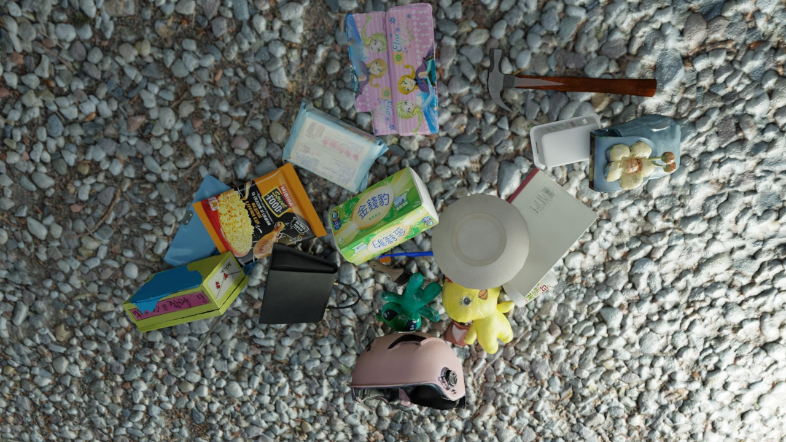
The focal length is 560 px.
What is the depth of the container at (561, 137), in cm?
104.5
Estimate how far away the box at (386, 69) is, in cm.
103.1
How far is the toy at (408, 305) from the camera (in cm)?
116.5
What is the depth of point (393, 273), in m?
1.154
